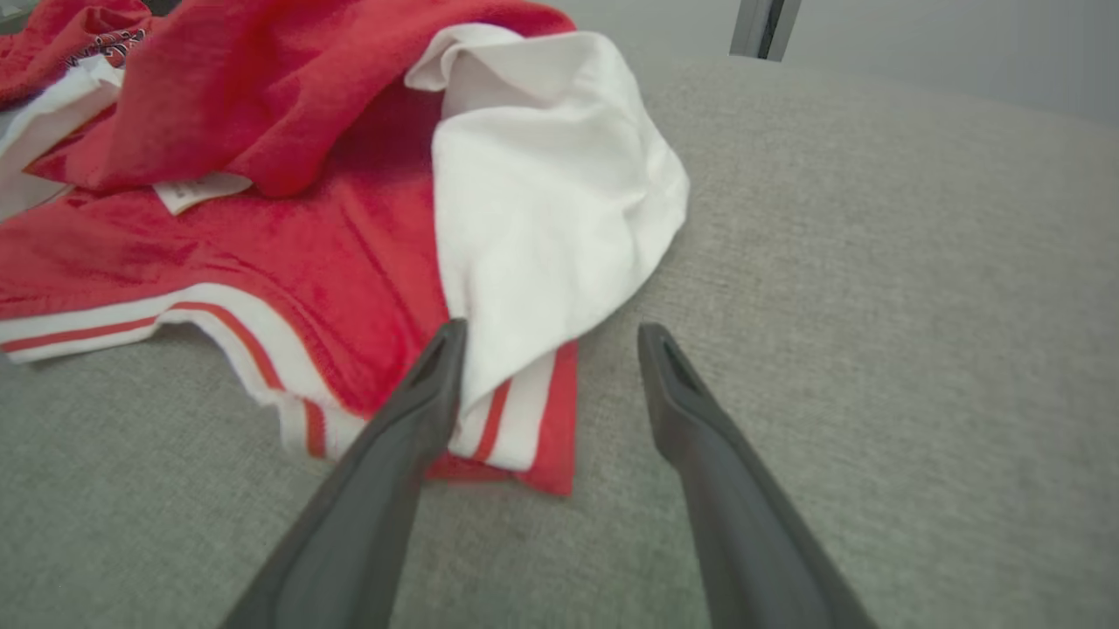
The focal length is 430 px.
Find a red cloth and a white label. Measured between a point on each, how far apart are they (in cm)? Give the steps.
Red cloth: at (266, 97), depth: about 14.0 cm
White label: at (180, 193), depth: about 15.2 cm
Gap across the image: about 5.0 cm
Depth gap = 15.2 - 14.0 = 1.2 cm
Distance = sqrt(gap across the image^2 + depth gap^2) = sqrt(5.0^2 + 1.2^2) = 5.1 cm
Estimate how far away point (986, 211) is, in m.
0.157
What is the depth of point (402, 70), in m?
0.135
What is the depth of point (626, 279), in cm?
11.9
